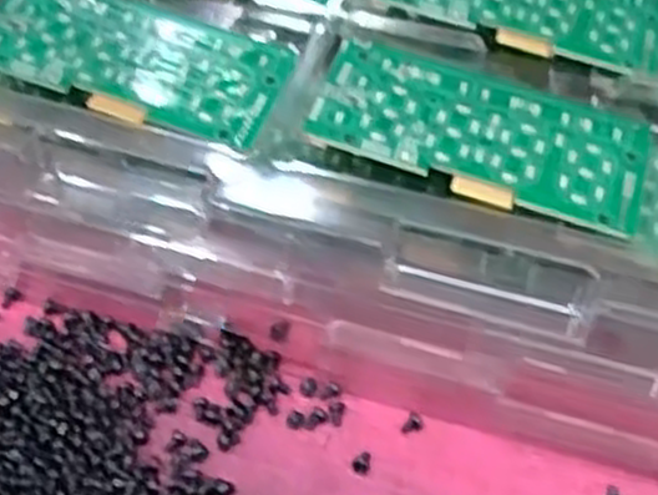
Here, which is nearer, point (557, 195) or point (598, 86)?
point (557, 195)

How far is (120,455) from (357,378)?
7.1 cm

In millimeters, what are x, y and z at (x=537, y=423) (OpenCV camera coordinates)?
(59, 49, 286)

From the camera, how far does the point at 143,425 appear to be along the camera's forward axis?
27.9 cm

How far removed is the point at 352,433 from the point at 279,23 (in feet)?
0.43

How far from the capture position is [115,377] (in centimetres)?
28.8

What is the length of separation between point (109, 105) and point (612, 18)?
0.17m

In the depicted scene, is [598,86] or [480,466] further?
[598,86]

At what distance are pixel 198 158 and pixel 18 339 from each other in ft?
0.25

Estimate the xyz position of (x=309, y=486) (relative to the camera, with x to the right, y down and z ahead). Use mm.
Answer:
(-5, 65, 273)

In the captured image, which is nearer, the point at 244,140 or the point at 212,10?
the point at 244,140

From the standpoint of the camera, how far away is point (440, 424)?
0.934ft

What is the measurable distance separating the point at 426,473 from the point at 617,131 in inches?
4.43

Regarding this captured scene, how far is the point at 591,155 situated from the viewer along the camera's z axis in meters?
0.29

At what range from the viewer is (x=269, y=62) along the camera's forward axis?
30.8 cm

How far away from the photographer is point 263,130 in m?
0.29

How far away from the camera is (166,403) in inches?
11.22

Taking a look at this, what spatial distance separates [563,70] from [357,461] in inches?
5.34

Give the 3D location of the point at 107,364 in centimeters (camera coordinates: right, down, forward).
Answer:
(-6.5, 3.4, 29.0)

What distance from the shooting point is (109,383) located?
0.29m

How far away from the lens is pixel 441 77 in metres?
0.30
